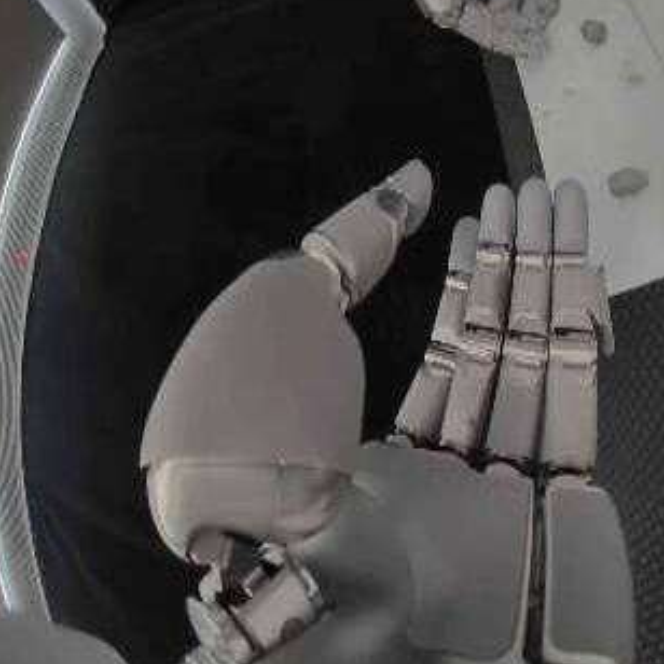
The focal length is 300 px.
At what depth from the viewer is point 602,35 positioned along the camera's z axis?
0.347ft

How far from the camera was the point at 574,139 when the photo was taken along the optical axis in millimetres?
182

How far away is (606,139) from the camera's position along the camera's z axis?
139 millimetres

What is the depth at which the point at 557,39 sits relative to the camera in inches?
6.58

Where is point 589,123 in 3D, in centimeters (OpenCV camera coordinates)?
(20.9, -13.1, 15.4)

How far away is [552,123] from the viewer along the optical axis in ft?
0.707

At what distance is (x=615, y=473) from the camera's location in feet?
0.553

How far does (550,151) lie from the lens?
0.234 metres

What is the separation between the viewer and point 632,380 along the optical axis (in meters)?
0.149

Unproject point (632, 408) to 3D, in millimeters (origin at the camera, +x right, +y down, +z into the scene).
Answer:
(226, 59, 151)

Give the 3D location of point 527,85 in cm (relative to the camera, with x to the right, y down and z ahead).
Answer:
(24.0, -24.4, 26.0)

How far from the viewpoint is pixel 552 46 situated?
17.8 cm
